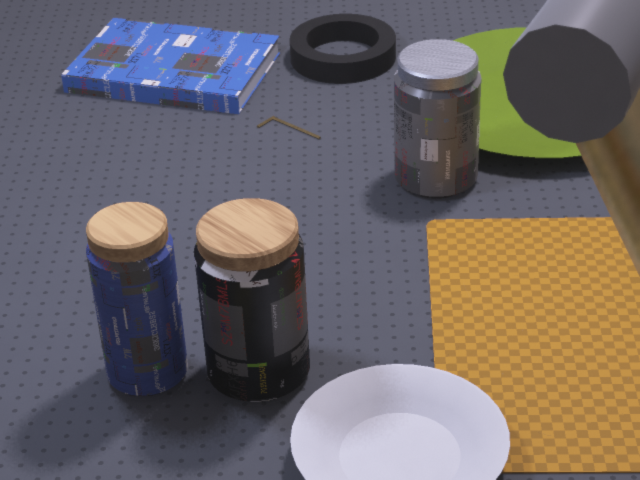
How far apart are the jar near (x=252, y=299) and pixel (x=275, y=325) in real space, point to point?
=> 0.1 feet
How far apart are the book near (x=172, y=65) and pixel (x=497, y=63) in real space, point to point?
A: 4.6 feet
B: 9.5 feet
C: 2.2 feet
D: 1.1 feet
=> D
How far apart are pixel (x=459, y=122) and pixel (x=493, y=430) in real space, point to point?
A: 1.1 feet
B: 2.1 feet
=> A
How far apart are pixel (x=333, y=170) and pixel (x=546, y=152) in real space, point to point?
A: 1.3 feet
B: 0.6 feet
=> B
